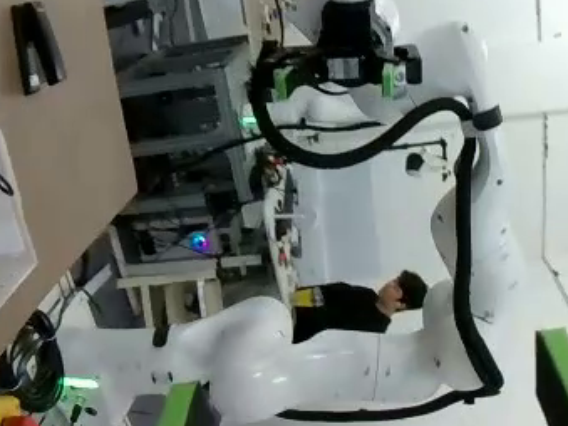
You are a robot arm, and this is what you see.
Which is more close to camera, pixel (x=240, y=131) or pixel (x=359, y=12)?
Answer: pixel (x=359, y=12)
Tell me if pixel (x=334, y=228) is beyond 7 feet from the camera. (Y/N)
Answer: Y
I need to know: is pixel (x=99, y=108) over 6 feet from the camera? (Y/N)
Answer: N
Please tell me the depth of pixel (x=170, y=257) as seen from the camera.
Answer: about 9.9 feet
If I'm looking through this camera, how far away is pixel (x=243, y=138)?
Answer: about 8.2 feet
